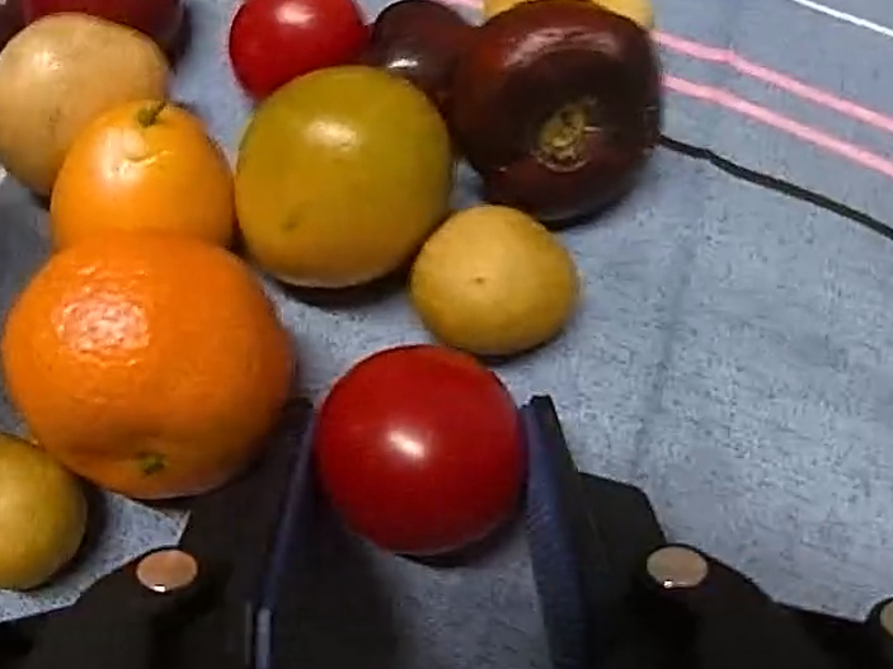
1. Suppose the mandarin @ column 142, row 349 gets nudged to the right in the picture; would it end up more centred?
Yes.
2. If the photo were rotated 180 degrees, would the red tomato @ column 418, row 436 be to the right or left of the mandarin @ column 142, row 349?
Left.
